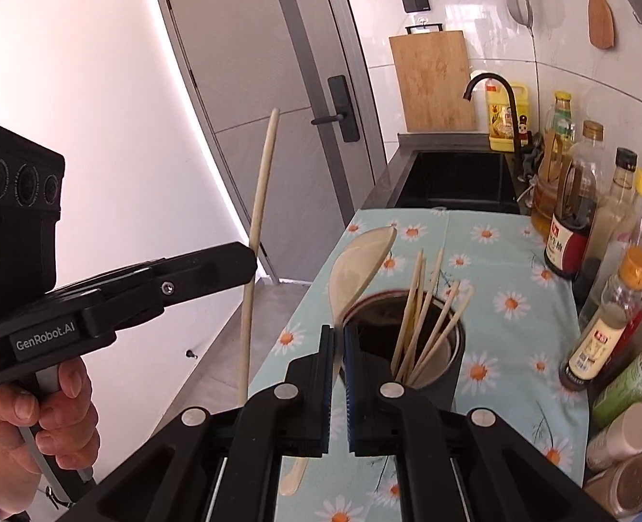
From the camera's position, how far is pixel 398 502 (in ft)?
0.749

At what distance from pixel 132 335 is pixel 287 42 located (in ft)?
4.821

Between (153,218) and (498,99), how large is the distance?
1.515 m

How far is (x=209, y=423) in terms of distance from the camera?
6.7 centimetres

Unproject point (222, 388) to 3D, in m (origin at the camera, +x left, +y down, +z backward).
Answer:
(0.542, 0.691, -1.444)

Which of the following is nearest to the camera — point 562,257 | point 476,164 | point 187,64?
point 562,257

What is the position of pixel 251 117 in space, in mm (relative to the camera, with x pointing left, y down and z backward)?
(333, -670, -1244)

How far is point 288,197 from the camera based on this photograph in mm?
1485

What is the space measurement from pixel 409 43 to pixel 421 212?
2.026ft

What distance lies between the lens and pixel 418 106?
0.884 meters

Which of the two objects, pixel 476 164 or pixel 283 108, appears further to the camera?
pixel 283 108

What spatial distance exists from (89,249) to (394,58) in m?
1.408

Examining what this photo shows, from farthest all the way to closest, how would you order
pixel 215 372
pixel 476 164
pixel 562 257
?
1. pixel 215 372
2. pixel 476 164
3. pixel 562 257

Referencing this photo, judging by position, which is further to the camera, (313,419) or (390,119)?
(390,119)

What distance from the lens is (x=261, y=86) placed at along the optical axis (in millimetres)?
1112

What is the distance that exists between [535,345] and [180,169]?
157.7cm

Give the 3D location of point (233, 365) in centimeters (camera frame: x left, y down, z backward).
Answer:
(49.8, 59.2, -155.3)

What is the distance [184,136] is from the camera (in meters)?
1.339

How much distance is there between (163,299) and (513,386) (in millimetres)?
379

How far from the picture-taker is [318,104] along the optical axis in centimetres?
108.3

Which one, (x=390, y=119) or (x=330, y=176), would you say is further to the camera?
(x=330, y=176)

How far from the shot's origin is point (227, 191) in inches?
63.63

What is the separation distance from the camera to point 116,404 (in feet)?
3.506
